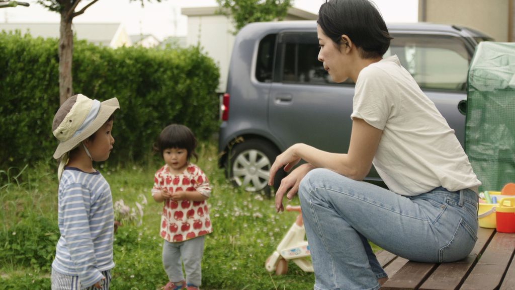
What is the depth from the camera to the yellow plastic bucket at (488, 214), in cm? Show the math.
Edge pixels: (486, 203), (486, 228)
Physical size across the view: about 13.3 cm
Size in the image = 228 - 203 = 25 px
Focal length: about 660 px
Depth = focal length * physical size / size in the image = 660 * 13.3 / 25 = 351.1 cm
